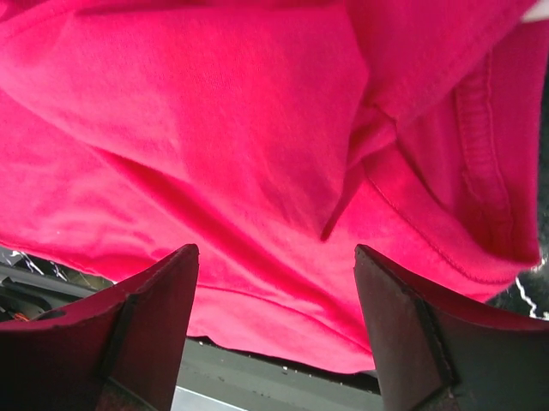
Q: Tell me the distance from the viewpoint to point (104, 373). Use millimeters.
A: Roughly 70 millimeters.
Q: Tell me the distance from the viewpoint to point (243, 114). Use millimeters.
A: Roughly 123 millimeters.
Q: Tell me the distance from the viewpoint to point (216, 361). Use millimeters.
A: Roughly 332 millimeters.
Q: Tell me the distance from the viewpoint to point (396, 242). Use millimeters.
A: Roughly 164 millimeters.
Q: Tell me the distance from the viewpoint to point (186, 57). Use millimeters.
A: Roughly 115 millimeters.
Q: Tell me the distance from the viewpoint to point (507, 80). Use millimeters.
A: Roughly 111 millimeters.
